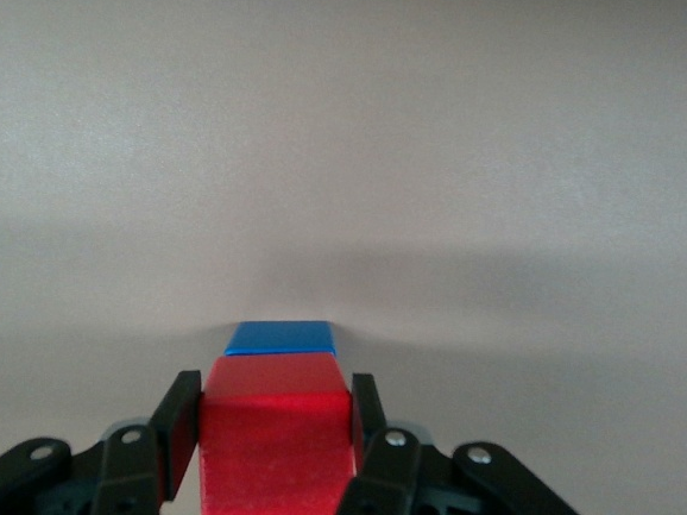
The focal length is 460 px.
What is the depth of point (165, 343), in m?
0.241
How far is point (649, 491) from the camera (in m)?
0.249
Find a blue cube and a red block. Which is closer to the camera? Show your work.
Blue cube: pixel (279, 339), depth ≈ 21.2 cm
Red block: pixel (278, 439), depth ≈ 14.3 cm
Compare the depths: 14.3 < 21.2
Answer: red block
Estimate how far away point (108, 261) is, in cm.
23.8
